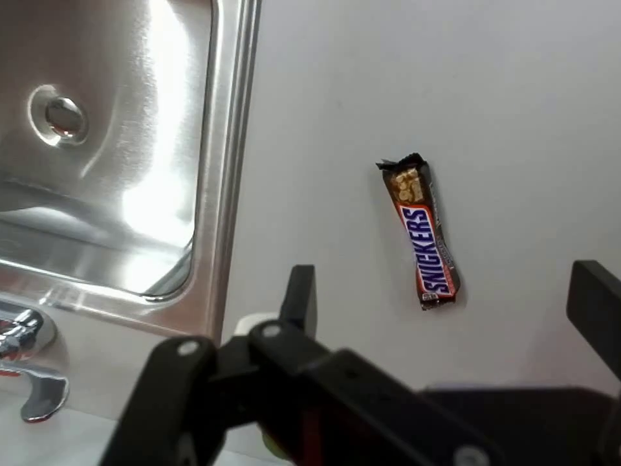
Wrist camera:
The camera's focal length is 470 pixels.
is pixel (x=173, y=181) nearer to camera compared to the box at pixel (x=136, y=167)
not visible
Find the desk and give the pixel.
(x=550, y=129)
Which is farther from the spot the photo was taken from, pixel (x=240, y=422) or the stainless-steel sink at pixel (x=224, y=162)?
the stainless-steel sink at pixel (x=224, y=162)
